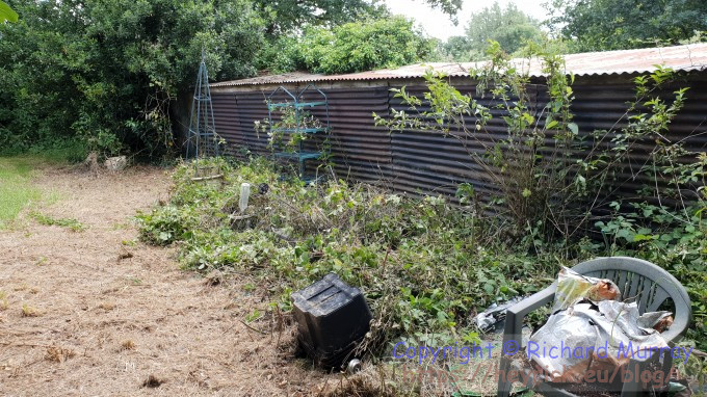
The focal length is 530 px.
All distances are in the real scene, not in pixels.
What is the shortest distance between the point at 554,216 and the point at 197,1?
10081 millimetres

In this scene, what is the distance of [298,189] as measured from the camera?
283 inches

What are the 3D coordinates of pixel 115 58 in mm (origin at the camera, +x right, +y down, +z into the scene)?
(-5344, -3146, 11844)

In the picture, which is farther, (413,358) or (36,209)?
(36,209)

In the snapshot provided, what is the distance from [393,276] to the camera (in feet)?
14.1

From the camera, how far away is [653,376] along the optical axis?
243cm

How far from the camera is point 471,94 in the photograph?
19.4 feet

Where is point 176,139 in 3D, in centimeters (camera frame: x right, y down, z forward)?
(-450, -149, 1335)

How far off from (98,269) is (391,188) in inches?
148

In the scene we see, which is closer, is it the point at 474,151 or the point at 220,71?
the point at 474,151

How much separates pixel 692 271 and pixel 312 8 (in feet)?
60.9

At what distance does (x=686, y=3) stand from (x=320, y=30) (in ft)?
34.2

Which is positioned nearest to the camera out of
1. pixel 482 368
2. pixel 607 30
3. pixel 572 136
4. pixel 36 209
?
pixel 482 368

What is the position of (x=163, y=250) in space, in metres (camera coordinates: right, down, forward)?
(-2.31, 0.64, 6.42)

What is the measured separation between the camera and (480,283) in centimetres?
430

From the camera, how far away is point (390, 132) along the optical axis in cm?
716

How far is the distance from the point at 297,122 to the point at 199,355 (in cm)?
490

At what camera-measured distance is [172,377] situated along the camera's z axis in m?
3.71

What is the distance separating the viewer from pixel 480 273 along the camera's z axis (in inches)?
170

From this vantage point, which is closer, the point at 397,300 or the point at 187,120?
the point at 397,300

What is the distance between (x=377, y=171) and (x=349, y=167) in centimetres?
46

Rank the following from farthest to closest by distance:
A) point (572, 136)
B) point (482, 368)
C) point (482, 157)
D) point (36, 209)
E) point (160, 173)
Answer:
point (160, 173) > point (36, 209) > point (482, 157) > point (572, 136) > point (482, 368)

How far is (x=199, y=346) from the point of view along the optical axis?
4168mm
